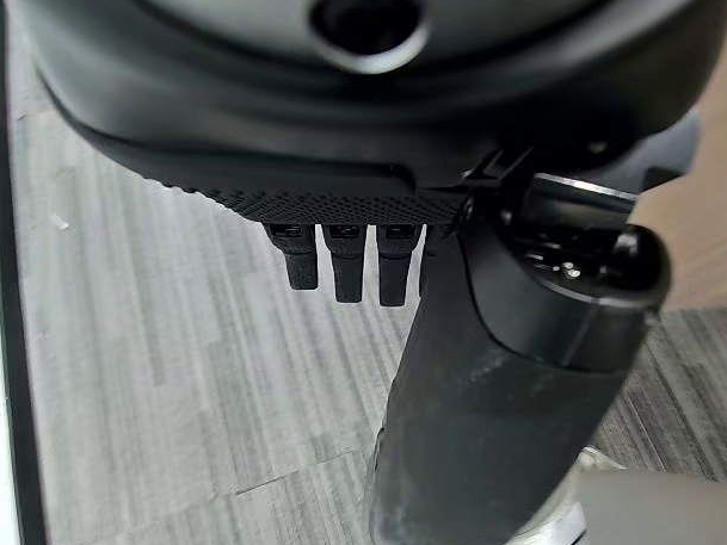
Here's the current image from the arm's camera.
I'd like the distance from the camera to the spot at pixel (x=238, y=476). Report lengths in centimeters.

Roughly 53.9 centimeters.

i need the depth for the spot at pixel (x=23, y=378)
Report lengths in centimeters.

Roughly 60.2 centimeters.

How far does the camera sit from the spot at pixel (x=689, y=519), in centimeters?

Roughly 18.9 centimeters.

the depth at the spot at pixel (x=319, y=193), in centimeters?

Roughly 7.0 centimeters.

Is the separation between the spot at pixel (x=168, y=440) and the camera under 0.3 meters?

Nope.

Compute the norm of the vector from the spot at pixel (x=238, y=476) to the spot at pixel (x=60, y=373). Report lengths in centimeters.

Roughly 36.5 centimeters.

